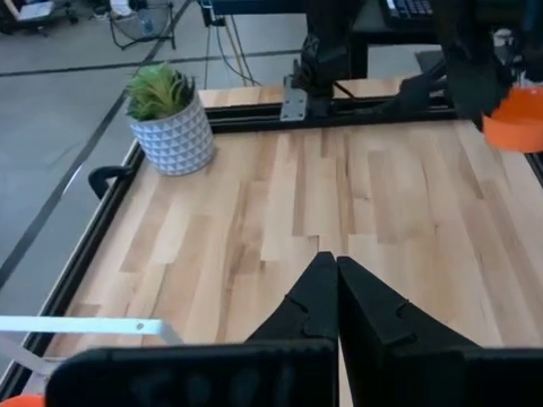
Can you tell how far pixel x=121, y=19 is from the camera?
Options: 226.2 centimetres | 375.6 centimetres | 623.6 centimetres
375.6 centimetres
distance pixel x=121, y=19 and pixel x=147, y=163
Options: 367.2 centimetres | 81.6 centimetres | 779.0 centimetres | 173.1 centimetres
367.2 centimetres
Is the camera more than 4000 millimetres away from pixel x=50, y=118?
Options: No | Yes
No
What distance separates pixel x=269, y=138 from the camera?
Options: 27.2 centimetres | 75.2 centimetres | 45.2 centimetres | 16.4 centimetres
75.2 centimetres
